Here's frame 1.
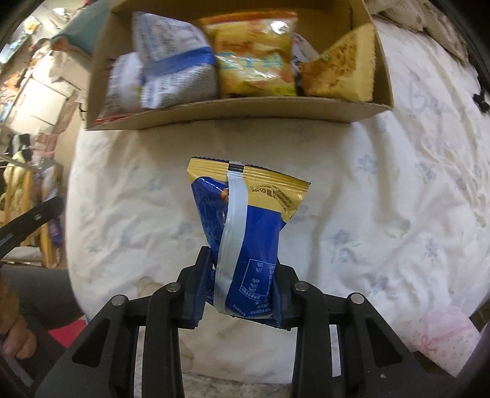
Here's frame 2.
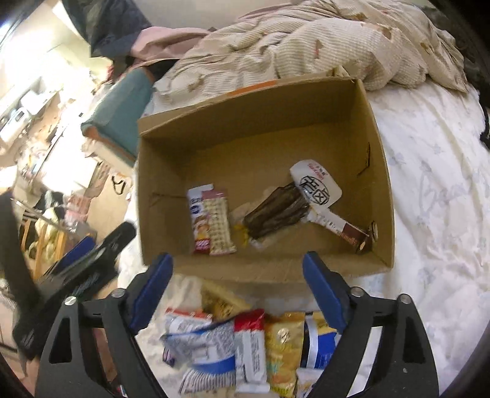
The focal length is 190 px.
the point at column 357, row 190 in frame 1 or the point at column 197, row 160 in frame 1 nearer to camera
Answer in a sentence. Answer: The closer one is the point at column 197, row 160 in frame 1.
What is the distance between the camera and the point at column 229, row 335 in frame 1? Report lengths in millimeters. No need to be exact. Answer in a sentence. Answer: It's about 154 millimetres away.
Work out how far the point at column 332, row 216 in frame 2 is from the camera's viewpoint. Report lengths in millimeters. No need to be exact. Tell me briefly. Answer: Roughly 208 millimetres from the viewpoint.
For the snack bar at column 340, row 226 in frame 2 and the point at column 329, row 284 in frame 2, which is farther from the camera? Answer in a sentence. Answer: The snack bar at column 340, row 226 in frame 2 is the farther one.
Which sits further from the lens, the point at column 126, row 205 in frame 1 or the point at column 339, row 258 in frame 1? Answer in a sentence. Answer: That would be the point at column 126, row 205 in frame 1.
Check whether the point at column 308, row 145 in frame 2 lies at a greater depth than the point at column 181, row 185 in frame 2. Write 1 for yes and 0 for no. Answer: 0
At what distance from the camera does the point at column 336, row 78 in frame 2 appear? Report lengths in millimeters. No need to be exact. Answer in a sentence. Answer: Its depth is about 131 millimetres.
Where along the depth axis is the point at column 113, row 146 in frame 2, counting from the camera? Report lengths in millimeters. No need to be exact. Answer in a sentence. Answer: Its depth is about 482 millimetres.
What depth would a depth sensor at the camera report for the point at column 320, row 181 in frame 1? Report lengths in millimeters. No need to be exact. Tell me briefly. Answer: About 164 millimetres.
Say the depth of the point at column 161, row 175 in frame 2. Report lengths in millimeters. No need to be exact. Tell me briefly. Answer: 268 millimetres or so.
